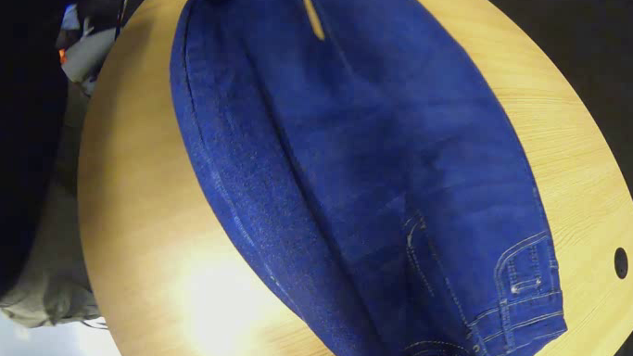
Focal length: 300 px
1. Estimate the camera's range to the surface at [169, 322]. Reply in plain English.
Somewhere near 17.5cm.
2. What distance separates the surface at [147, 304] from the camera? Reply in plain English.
Somewhere near 17.8cm.
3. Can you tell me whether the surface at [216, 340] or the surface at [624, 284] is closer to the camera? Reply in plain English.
The surface at [216, 340] is closer.
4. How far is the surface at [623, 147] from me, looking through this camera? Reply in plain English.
It's 28.9cm away.
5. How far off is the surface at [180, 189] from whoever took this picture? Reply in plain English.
Its depth is about 21.9cm.
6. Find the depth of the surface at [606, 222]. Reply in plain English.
Around 26.9cm.
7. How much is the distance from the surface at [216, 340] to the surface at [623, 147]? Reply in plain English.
It comes to 61.0cm.
